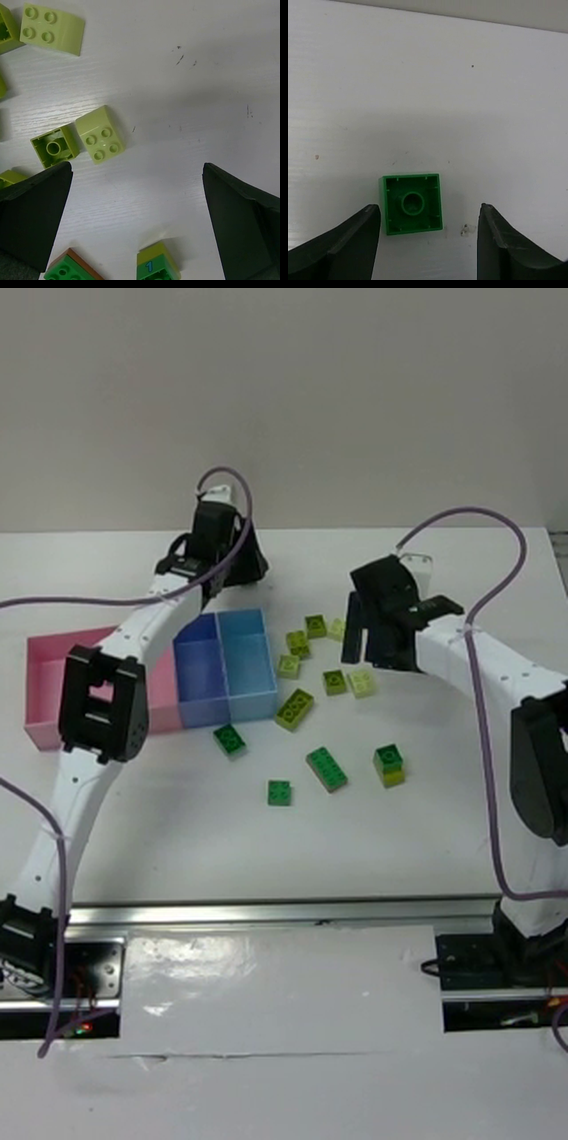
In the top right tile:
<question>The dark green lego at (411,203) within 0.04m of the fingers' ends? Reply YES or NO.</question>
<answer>YES</answer>
